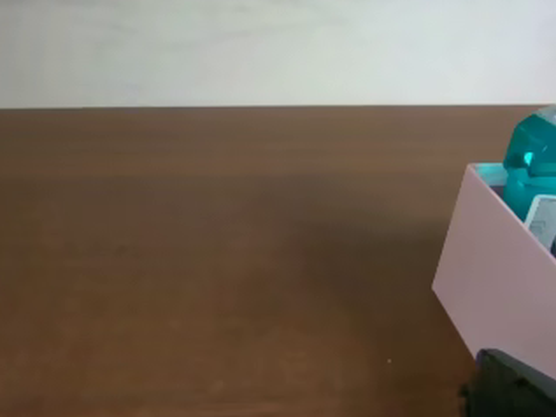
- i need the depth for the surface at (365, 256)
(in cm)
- Approximately 41.5 cm.
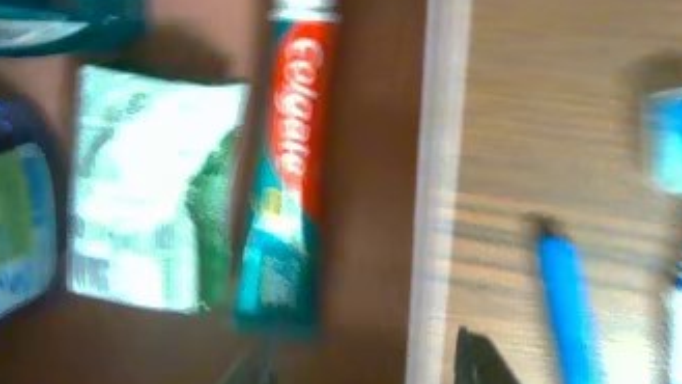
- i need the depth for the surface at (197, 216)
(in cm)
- Approximately 24.3 cm.
